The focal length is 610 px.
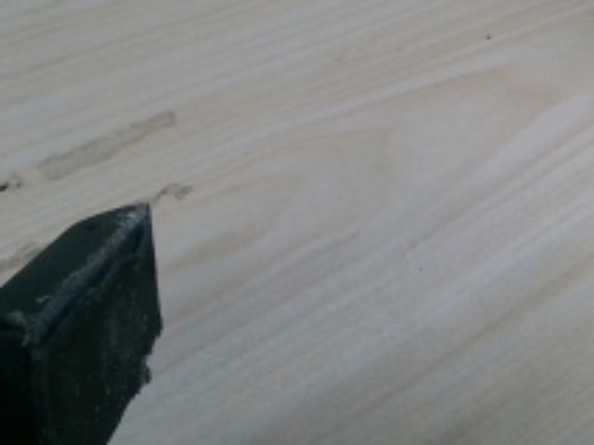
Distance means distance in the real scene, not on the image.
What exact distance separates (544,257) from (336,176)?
0.196ft

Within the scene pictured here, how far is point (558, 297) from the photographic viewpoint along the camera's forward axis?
0.15m

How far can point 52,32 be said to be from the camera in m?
0.20

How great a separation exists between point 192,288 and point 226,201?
2.7 centimetres

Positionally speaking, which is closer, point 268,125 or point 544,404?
point 544,404

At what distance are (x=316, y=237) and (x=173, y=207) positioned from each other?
1.55 inches

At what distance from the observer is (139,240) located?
0.300 ft

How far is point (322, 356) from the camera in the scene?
143mm

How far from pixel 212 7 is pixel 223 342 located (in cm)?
12.1

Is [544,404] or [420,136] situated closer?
[544,404]

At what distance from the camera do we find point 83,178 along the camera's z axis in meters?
0.17

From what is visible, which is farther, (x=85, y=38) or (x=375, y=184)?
(x=85, y=38)

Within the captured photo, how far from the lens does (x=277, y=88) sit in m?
0.19

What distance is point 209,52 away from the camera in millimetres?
198

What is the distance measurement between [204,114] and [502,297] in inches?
3.92

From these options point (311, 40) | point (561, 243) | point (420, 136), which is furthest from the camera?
point (311, 40)

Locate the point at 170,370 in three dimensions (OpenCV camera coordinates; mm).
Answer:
(-28, 33, 142)

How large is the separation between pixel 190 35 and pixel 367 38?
0.192 ft

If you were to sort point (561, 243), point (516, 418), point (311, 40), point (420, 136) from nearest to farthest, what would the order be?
point (516, 418) < point (561, 243) < point (420, 136) < point (311, 40)

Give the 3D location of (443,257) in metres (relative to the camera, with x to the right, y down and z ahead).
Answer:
(0.038, 0.009, 0.156)

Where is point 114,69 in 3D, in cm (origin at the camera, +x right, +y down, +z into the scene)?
(-5.7, -4.8, 19.4)

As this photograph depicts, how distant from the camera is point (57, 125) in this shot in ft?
0.60

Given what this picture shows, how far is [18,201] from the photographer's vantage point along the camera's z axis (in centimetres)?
16.8
